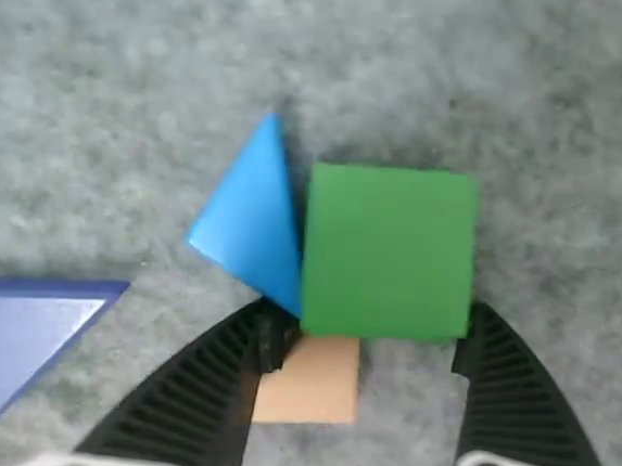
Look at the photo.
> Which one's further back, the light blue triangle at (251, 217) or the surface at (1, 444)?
the surface at (1, 444)
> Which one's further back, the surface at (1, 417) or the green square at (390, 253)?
the surface at (1, 417)
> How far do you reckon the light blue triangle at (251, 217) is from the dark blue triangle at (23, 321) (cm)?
6 centimeters
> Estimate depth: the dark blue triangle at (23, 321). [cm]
11 centimeters
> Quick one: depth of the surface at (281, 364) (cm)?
11 centimeters
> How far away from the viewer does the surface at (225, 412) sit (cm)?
9 centimeters
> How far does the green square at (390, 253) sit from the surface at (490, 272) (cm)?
3 centimeters
